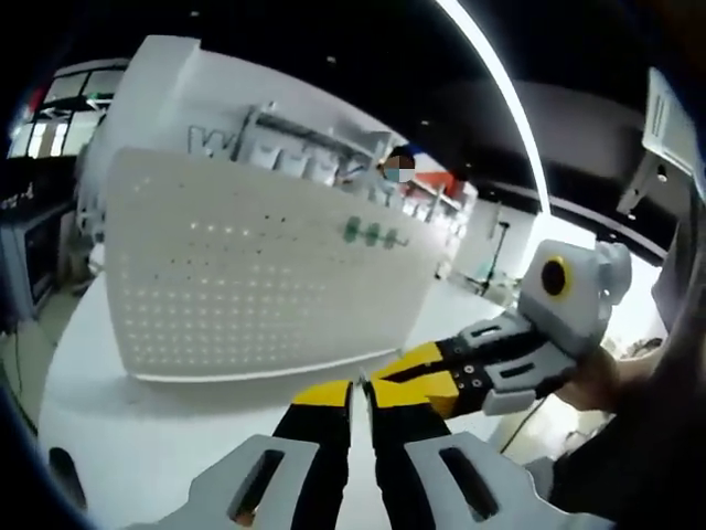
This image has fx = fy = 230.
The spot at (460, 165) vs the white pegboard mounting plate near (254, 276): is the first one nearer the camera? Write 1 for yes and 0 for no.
0
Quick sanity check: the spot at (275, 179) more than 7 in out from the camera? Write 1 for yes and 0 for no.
1
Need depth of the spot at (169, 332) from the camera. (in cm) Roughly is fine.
27 cm
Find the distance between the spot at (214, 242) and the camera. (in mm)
277 mm
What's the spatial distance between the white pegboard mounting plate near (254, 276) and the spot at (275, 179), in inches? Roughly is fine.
6 in
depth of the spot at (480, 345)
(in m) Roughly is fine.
0.14 m
